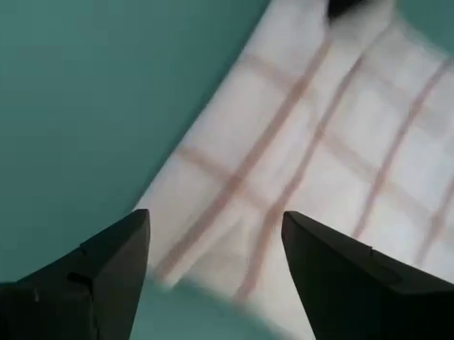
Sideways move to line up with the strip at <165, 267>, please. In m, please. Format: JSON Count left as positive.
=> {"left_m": 0.021}
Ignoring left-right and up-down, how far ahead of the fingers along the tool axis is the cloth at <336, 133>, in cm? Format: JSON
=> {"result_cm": 12.6}
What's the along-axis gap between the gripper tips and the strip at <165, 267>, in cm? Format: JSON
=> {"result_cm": 5.3}
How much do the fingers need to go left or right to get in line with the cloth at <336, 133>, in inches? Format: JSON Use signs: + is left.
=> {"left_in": -4.0}
